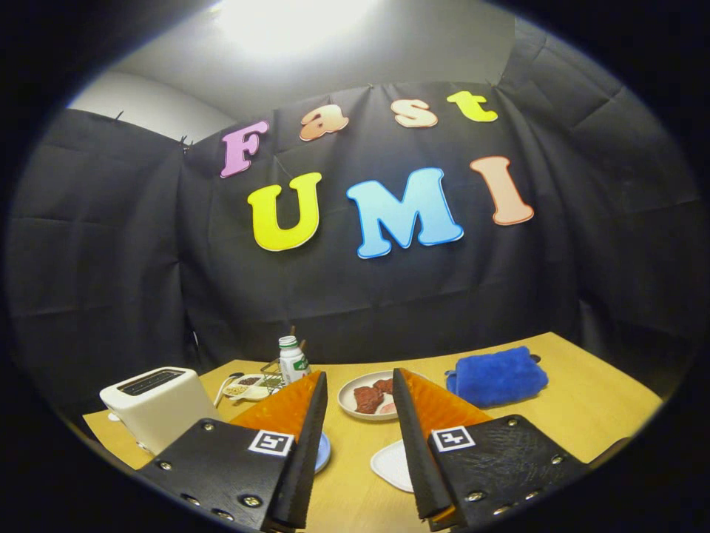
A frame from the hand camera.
camera to the blue cloth @ 497,376 distance pls
(Unit: mm) 348
camera to the green-labelled bottle @ 292,359 distance pls
(Unit: mm) 444
camera to the point at 400,140 distance pls
(Unit: mm) 787
camera to the point at 387,389 distance pls
(Unit: mm) 473
camera to the point at 180,249 distance pls
(Unit: mm) 996
camera to the point at 346,233 distance pls
(Unit: mm) 819
camera to the point at 382,365 distance pls
(Unit: mm) 660
